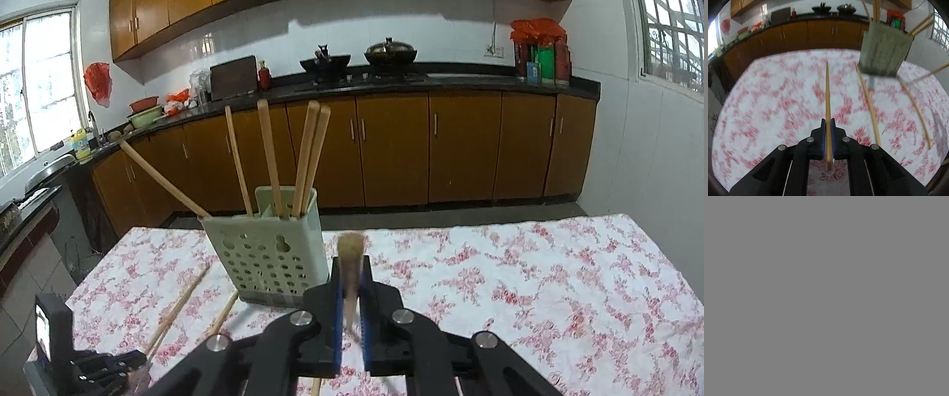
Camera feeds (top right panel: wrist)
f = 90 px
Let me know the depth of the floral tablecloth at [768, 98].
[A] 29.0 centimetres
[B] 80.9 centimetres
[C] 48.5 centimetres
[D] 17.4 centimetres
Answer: [D] 17.4 centimetres
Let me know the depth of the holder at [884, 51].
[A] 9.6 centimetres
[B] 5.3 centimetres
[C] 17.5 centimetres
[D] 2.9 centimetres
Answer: [C] 17.5 centimetres
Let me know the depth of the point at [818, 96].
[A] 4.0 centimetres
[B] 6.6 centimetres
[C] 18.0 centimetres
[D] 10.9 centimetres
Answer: [C] 18.0 centimetres
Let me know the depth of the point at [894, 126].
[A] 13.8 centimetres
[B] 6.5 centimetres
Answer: [A] 13.8 centimetres
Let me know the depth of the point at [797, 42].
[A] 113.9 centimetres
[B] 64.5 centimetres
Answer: [A] 113.9 centimetres
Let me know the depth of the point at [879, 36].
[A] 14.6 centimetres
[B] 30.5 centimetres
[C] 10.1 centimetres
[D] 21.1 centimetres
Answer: [A] 14.6 centimetres
